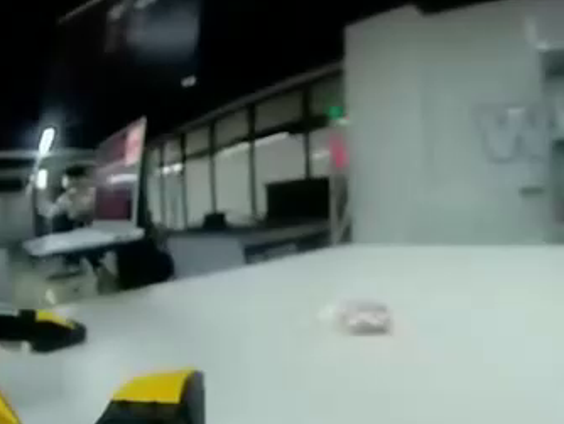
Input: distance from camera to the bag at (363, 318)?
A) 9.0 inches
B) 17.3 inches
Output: B
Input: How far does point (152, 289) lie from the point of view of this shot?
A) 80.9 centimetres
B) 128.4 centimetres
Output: A
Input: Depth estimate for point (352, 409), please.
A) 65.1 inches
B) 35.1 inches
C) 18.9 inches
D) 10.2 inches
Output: D
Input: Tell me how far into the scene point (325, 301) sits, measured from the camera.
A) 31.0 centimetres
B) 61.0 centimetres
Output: B
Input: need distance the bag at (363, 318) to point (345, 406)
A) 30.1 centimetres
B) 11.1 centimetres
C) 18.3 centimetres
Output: C
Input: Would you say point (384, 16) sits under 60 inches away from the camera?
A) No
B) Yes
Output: A
